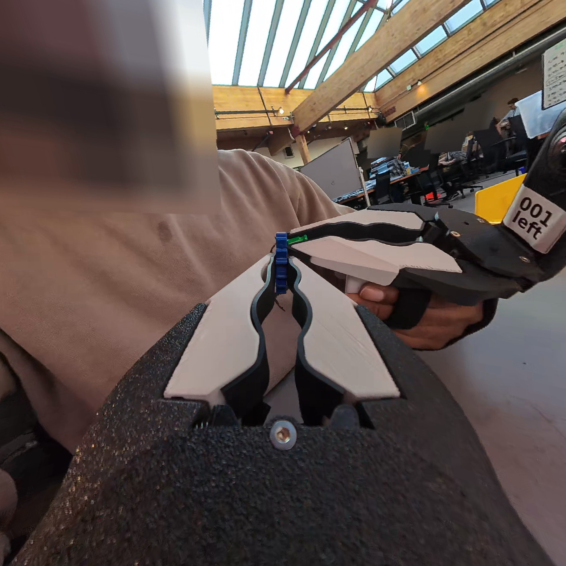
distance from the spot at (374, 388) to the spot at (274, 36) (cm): 700
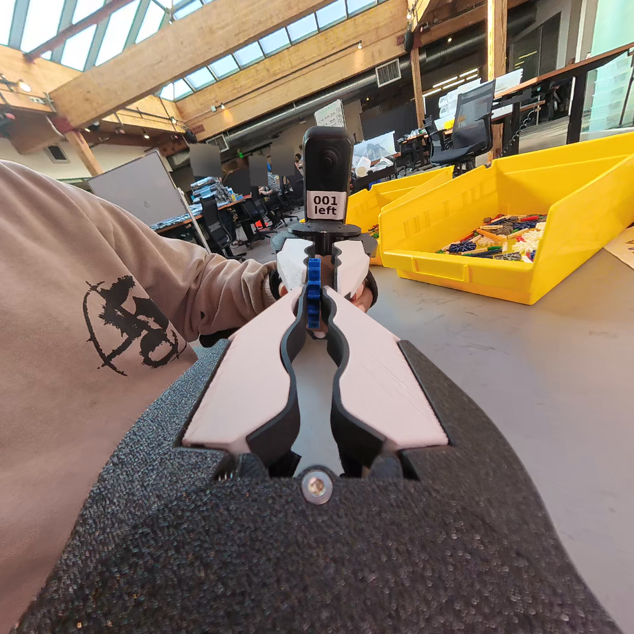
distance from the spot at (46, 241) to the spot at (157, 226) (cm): 329
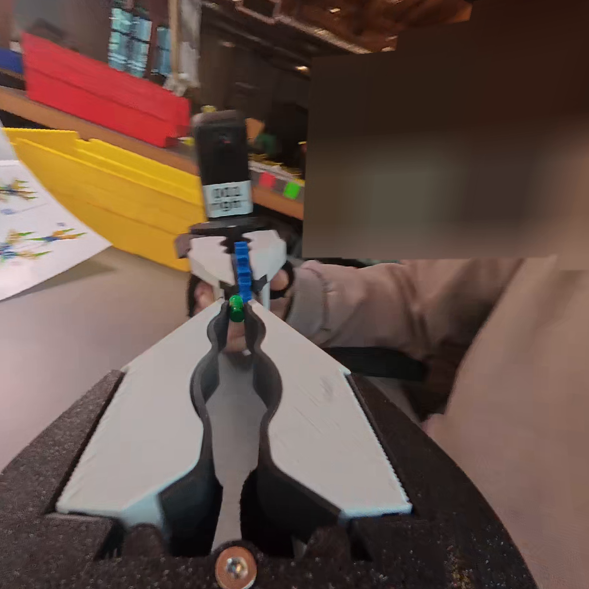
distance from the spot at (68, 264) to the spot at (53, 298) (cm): 6
